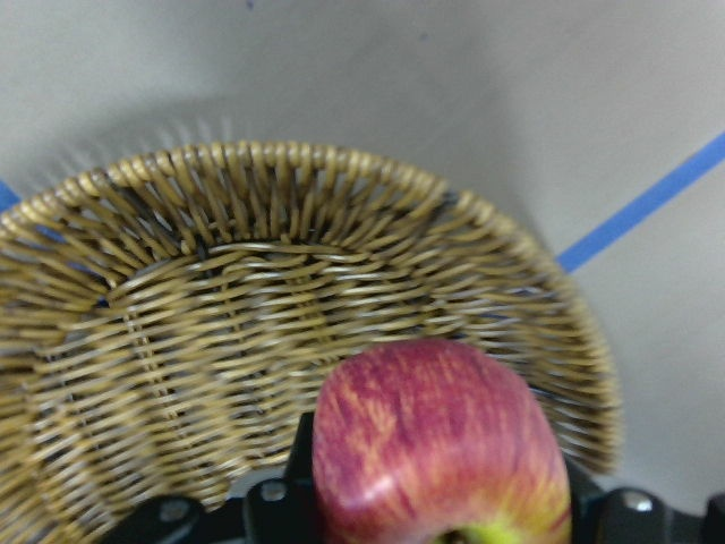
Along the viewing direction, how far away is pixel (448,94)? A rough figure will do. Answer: 18 cm.
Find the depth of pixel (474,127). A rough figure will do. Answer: 19 cm.
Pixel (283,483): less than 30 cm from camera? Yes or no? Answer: Yes.
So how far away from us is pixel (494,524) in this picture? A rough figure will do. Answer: 11 cm.
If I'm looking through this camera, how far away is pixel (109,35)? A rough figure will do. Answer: 16 cm.
